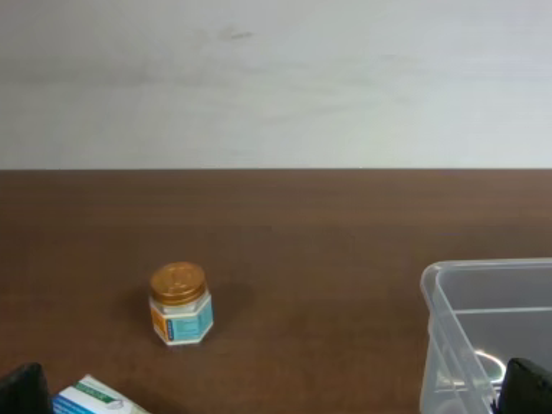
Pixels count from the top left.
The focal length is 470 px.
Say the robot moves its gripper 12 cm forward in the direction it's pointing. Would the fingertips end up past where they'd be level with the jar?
no

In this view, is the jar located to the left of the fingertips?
yes

